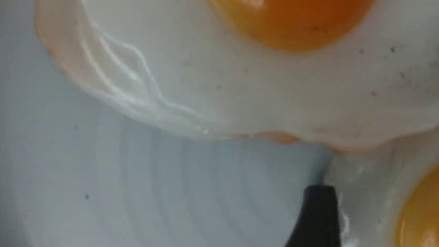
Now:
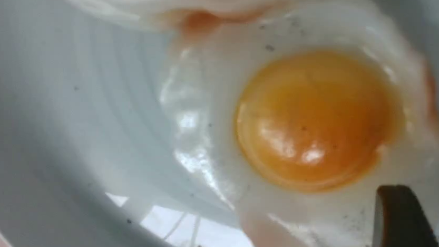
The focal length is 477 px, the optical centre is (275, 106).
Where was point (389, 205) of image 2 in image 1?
on the gripper
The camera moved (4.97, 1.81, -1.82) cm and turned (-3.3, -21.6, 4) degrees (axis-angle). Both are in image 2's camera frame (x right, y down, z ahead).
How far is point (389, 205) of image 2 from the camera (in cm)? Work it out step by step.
In image 1: it moves with the camera, so can't triangulate
Depth ≈ 10.0 cm
